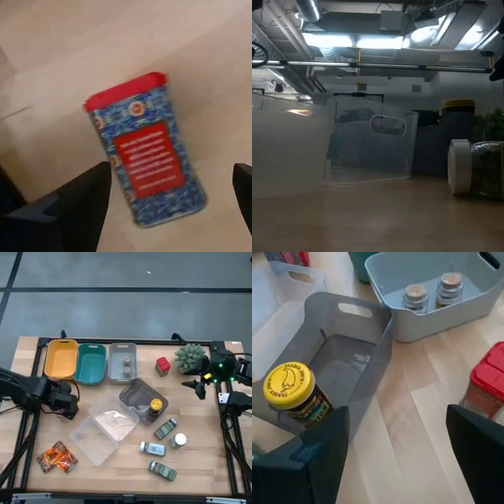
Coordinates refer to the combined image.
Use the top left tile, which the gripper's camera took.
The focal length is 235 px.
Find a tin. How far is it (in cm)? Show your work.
Pixel: (146, 162)
Opposite edges: (122, 83), (168, 220)
Size in pixels = √((168 − 122)² + (220 − 83)²) = 145 px
Physical size ≈ 9.2 cm
Distance from the camera = focal length × physical size ÷ size in pixels = 235 × 9.2 ÷ 145 = 14.9 cm
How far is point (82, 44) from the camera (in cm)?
16.9
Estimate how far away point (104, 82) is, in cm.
17.5
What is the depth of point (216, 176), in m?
0.191
